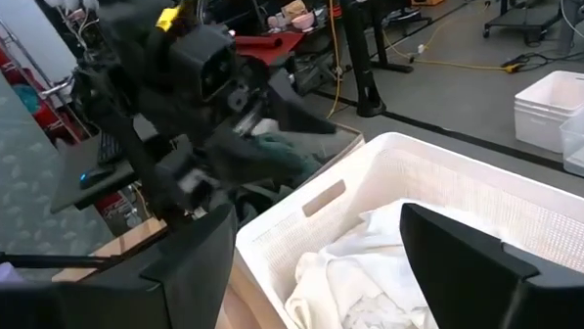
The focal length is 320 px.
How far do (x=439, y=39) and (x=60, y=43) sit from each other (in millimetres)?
3607

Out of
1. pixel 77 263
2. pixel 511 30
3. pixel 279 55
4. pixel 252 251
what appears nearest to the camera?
pixel 252 251

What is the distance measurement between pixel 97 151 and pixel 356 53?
1.905 meters

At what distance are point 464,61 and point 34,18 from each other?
3522 mm

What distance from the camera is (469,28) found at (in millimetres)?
3473

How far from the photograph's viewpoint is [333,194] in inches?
19.30

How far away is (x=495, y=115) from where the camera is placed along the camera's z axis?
2.171m

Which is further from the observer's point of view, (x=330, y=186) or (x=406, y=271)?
(x=330, y=186)

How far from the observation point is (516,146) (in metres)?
1.870

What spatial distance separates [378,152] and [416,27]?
13.454ft

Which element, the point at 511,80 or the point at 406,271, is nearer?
the point at 406,271

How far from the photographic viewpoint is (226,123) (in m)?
0.281

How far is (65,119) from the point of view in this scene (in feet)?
6.894

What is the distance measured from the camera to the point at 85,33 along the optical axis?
9.457 ft

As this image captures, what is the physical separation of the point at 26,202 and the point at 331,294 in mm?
2383

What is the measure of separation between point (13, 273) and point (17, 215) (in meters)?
1.870

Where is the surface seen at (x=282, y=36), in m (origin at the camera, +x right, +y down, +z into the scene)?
(-0.076, -1.008, 2.507)

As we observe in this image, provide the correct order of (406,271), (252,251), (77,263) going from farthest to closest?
(77,263), (252,251), (406,271)

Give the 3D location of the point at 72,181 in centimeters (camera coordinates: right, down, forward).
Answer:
(-81.7, 6.4, 118.3)

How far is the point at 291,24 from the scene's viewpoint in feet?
8.578

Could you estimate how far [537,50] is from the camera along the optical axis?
8.682ft

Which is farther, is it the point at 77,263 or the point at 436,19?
the point at 436,19

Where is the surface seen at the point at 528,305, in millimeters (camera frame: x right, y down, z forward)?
(43, 25, 57)
